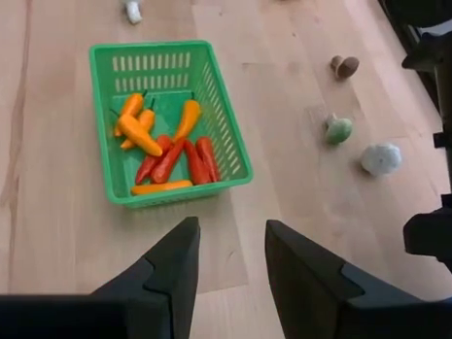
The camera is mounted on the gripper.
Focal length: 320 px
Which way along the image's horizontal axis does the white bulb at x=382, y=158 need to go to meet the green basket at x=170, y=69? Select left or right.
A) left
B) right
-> A
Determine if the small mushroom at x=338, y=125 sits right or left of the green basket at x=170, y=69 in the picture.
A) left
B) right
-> B
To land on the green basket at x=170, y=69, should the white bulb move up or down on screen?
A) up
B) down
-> A
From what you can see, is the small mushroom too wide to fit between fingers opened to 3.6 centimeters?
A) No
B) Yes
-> A
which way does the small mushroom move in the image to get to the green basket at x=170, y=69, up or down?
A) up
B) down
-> A
